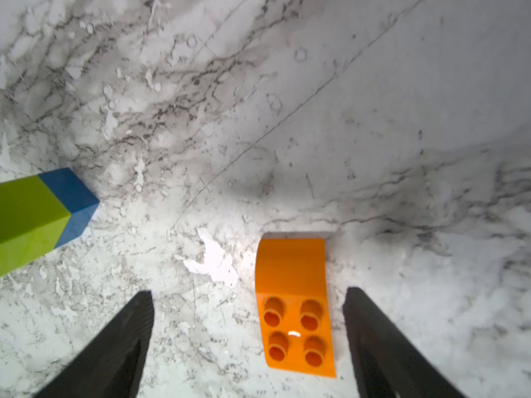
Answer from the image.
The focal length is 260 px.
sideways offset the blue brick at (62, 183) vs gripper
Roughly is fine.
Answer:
left 11cm
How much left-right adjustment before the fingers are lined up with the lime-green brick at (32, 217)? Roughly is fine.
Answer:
left 11cm
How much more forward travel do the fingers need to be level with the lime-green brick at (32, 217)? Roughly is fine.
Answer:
4cm
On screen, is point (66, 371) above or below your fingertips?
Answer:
below
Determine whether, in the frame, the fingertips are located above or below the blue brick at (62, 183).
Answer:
below
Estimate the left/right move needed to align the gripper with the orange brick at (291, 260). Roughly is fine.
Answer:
right 2cm
